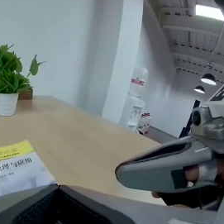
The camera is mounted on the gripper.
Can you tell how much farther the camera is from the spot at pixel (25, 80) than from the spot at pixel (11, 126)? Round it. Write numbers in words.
Nine centimetres
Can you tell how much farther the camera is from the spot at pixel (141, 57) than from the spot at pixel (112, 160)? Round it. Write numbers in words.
Two hundred twenty centimetres
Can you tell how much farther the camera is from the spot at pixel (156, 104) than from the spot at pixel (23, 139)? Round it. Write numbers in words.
Four hundred thirty centimetres
